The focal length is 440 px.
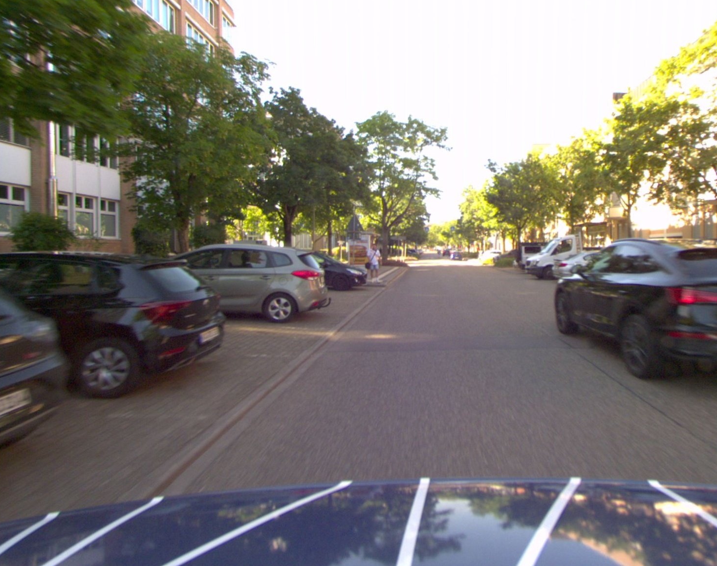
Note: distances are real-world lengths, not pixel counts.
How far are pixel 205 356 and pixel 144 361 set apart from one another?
0.87 meters

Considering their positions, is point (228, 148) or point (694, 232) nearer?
point (228, 148)

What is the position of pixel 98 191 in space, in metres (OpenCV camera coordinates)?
(-13.02, -4.82, 25.13)

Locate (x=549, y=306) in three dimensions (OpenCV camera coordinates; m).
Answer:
(5.20, 0.65, 11.32)

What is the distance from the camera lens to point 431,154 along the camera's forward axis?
3696cm

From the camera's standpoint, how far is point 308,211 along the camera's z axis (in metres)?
36.3

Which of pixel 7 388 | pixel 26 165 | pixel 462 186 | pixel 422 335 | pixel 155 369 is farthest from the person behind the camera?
pixel 462 186

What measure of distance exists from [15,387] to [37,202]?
21.6 metres

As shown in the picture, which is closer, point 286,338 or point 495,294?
point 286,338

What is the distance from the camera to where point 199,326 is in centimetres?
547

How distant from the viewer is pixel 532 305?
38.6 ft

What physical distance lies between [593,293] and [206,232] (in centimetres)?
2291

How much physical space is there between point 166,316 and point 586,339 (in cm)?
565

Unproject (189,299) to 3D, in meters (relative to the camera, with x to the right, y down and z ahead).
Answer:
(-1.89, 0.17, 5.59)

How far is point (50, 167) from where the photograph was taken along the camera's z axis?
69.9ft

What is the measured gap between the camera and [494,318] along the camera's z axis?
9.82 m

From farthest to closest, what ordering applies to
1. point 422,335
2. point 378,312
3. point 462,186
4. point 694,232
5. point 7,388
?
point 462,186 > point 694,232 > point 378,312 > point 422,335 > point 7,388

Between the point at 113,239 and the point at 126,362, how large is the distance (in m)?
24.6

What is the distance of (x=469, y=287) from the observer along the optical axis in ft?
57.8

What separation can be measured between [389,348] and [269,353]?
6.39 feet

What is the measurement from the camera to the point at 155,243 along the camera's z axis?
20594mm

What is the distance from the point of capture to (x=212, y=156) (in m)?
14.4

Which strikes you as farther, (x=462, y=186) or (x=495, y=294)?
(x=462, y=186)
